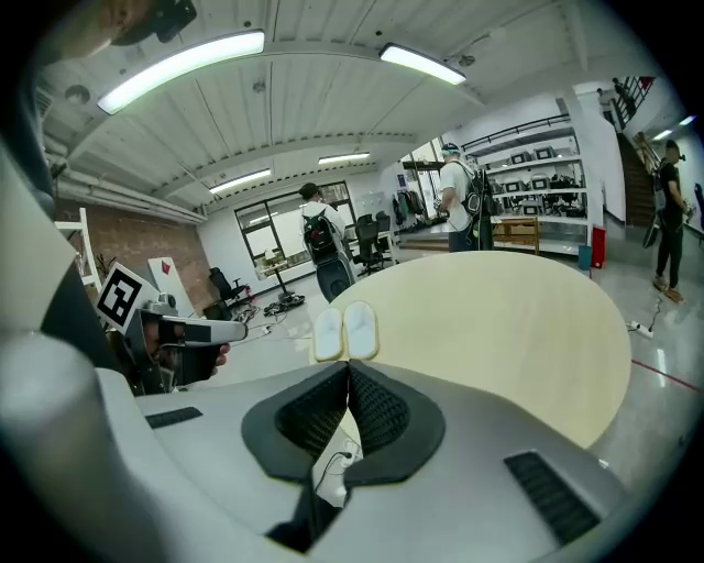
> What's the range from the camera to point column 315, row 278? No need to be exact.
About 434 centimetres from the camera.
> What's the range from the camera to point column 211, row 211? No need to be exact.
About 357 centimetres from the camera.
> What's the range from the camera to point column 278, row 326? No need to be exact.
About 232 centimetres from the camera.
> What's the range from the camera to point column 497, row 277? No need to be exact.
About 49 centimetres from the camera.
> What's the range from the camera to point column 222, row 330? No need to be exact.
About 16 centimetres from the camera.
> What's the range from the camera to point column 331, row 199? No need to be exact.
About 467 centimetres from the camera.
